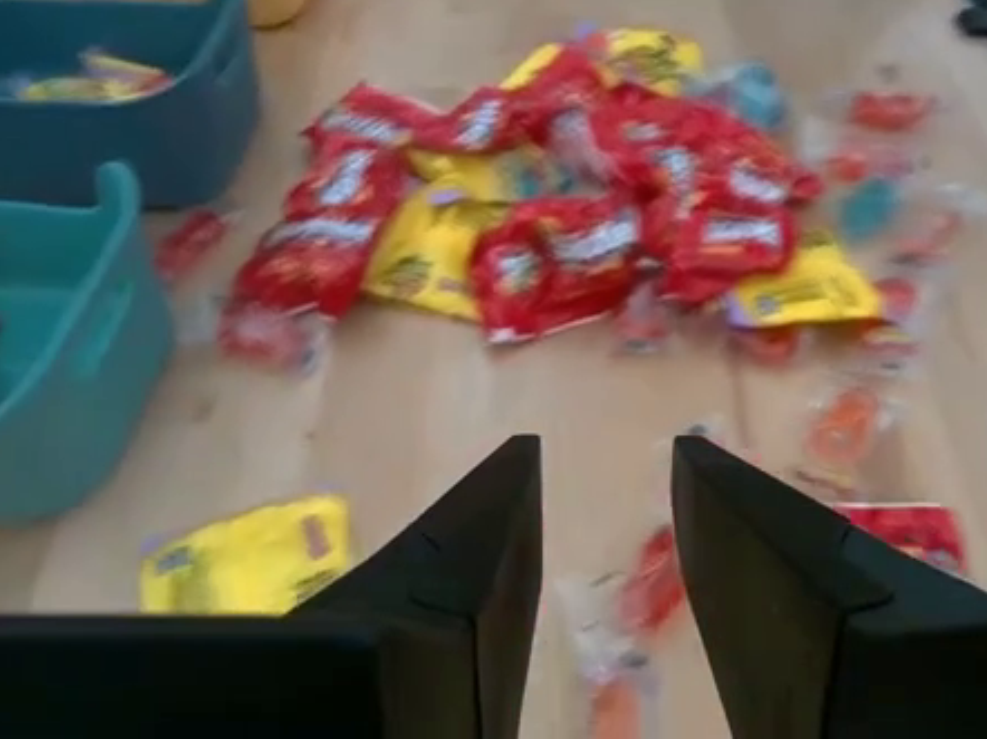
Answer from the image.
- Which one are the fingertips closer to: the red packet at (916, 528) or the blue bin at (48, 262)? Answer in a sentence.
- Go with the red packet.
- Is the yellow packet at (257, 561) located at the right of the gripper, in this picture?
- No.
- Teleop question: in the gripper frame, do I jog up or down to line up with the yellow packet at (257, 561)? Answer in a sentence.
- Move down.
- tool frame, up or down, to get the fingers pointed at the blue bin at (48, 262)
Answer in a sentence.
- Move the gripper down.
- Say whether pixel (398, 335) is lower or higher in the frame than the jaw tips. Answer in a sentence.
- In the frame, pixel (398, 335) appears higher than the jaw tips.
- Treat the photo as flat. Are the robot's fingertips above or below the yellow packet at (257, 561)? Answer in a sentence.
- In the photo, the robot's fingertips are above the yellow packet at (257, 561).
